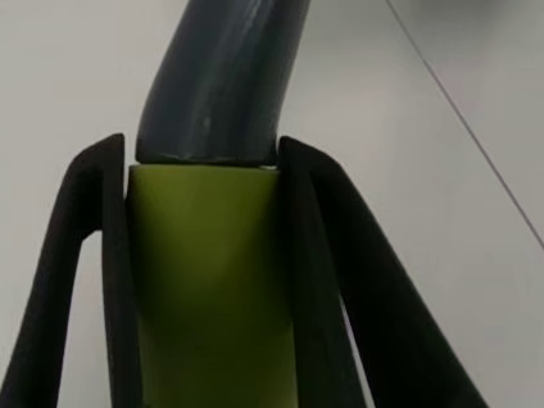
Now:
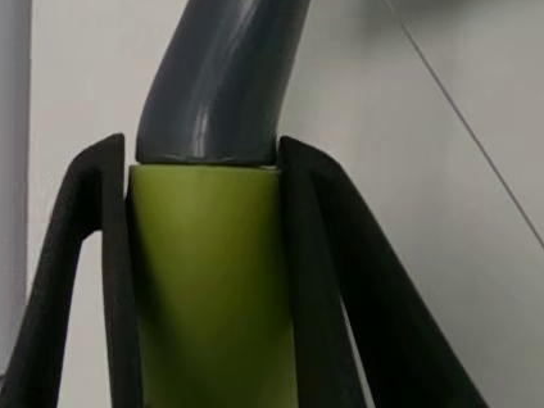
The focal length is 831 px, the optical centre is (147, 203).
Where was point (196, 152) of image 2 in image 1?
moved
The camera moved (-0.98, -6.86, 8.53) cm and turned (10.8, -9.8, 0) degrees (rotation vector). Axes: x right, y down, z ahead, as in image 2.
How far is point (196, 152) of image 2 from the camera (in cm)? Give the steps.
Match in image 1: it moved, so can't triangulate
Depth by eye ≈ 10.3 cm
